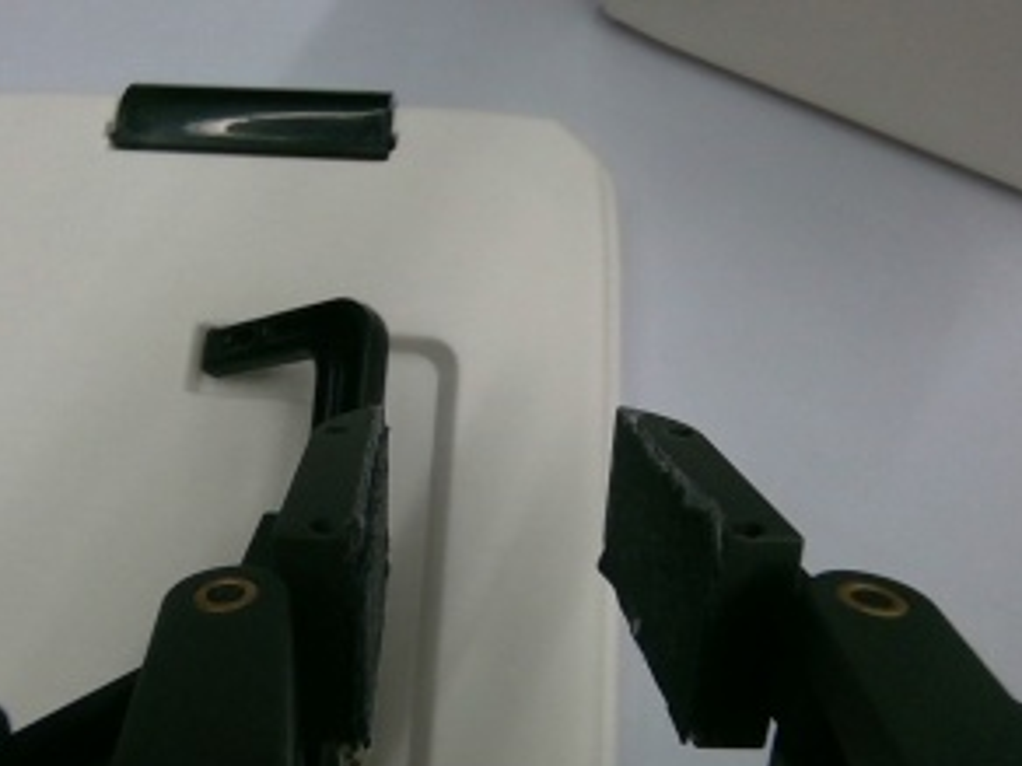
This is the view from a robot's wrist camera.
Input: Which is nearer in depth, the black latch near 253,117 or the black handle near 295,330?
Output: The black handle is nearer the lens.
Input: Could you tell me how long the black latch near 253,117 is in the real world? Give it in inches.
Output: It's 2.7 in long.
